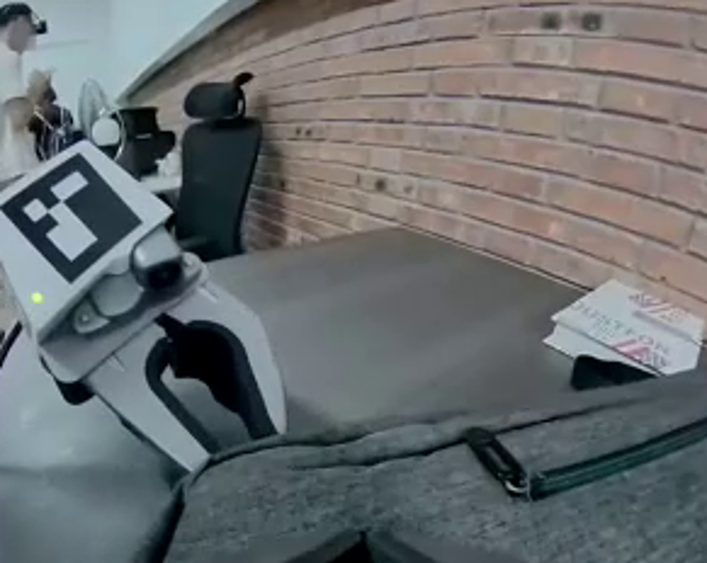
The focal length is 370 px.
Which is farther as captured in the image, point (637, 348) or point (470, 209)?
point (470, 209)

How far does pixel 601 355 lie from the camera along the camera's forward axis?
0.353 meters

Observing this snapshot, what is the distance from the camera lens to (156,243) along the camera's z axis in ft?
0.593

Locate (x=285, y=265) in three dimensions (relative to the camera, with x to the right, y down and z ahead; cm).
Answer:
(-11.4, -2.8, 61.7)

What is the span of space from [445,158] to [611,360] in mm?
557

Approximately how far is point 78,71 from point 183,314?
388.5 cm

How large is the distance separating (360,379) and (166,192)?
1.856 meters

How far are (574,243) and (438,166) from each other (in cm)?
33.7

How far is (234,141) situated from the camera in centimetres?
123.5

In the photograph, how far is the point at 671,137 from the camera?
1.429ft

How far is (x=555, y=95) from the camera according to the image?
0.568 m

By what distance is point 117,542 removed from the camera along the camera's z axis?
0.550ft

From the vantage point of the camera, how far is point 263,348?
0.214 meters

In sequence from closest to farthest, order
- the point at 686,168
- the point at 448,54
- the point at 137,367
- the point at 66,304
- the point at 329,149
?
the point at 66,304 → the point at 137,367 → the point at 686,168 → the point at 448,54 → the point at 329,149

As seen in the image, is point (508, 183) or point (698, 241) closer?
point (698, 241)

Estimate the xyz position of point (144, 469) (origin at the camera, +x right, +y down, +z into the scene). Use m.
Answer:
(-0.155, 0.132, 0.224)

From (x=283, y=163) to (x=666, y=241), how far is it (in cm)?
115.4

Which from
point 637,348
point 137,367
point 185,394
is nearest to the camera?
point 137,367

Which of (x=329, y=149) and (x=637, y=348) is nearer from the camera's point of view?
(x=637, y=348)

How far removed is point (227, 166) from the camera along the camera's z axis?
126.0 cm

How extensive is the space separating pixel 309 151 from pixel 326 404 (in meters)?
1.008

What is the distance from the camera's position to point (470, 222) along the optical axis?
757mm

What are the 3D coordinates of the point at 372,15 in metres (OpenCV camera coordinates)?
(0.043, -0.664, 0.841)
